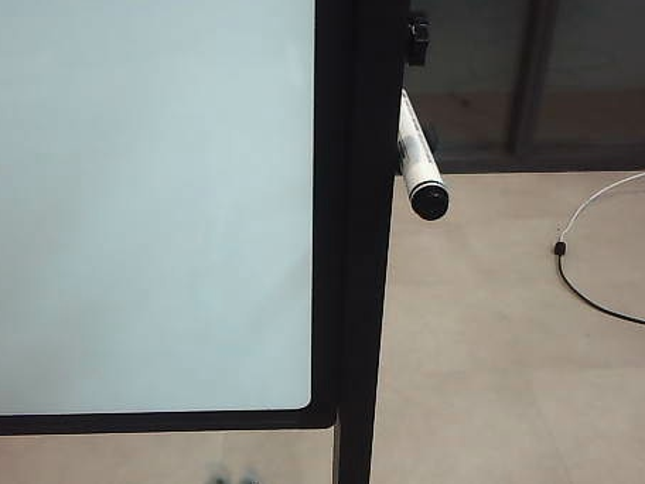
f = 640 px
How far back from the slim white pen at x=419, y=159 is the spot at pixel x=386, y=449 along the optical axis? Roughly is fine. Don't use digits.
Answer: ninety-five centimetres
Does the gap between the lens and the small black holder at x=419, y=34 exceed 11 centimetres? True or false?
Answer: true
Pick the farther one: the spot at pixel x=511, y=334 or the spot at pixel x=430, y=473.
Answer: the spot at pixel x=511, y=334
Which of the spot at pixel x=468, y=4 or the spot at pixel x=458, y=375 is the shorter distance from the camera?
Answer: the spot at pixel x=458, y=375
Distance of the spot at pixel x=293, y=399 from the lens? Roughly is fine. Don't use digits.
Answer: thirty-nine centimetres
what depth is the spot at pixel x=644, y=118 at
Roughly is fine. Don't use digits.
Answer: two hundred eighteen centimetres
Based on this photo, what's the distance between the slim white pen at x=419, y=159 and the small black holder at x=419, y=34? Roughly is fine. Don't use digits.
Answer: five centimetres
